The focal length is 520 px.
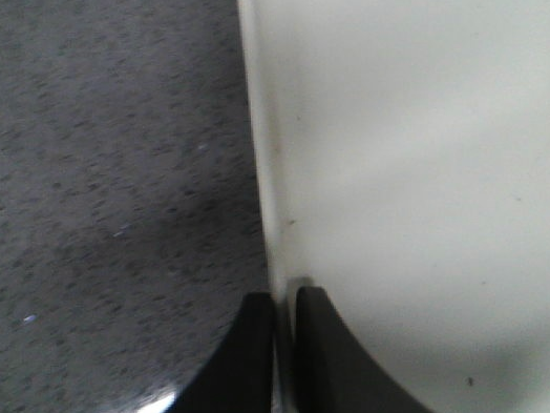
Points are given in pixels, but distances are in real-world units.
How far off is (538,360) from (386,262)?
5.7 centimetres

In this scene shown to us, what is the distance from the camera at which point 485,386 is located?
0.507ft

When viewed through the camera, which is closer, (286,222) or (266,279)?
(286,222)

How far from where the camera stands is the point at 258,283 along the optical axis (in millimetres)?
245

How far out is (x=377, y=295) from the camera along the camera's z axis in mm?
150

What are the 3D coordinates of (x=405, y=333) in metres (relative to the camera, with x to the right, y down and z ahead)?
(0.038, 0.037, 0.151)

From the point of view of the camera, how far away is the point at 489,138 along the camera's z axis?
0.502 feet

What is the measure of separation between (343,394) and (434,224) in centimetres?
8.7

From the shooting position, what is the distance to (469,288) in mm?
151

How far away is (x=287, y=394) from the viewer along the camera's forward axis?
118 mm

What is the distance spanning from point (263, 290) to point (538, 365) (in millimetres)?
120

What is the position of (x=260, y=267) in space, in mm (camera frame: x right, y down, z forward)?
(-7, 29, 245)

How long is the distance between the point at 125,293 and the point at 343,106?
0.148m

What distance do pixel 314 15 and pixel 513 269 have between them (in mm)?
99

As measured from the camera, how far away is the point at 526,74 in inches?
6.01

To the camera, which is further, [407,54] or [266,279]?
[266,279]

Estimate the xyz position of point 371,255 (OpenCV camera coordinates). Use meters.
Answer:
(0.028, 0.014, 0.152)

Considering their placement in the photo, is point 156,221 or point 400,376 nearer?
point 400,376

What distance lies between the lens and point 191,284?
0.248m

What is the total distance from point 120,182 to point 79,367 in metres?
0.087

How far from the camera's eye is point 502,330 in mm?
153
